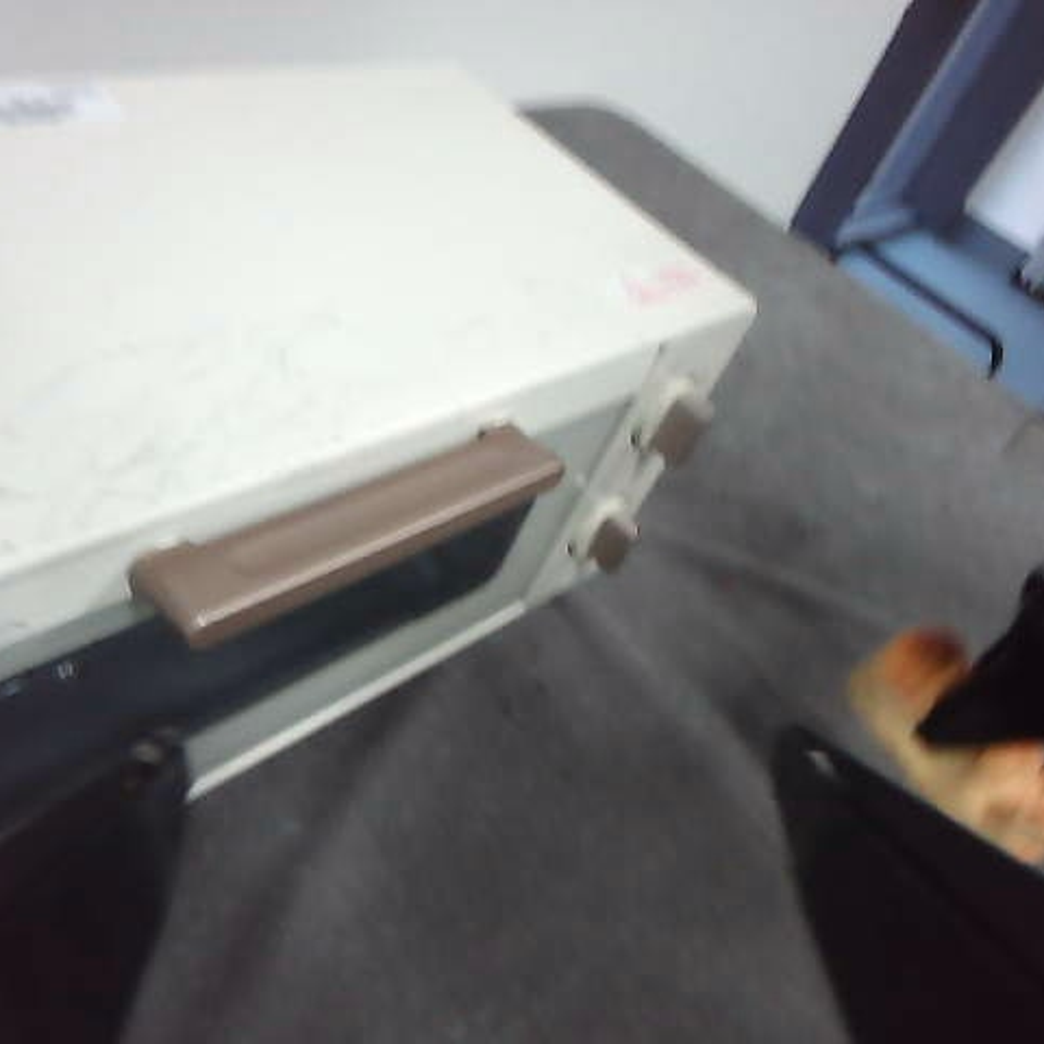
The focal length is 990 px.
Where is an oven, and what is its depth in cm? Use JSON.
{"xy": [209, 370], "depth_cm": 27.6}
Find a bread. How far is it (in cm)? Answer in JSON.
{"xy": [979, 751], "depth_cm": 41.8}
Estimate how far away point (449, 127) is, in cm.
43.2
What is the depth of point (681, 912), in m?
0.439
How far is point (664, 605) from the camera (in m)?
0.574
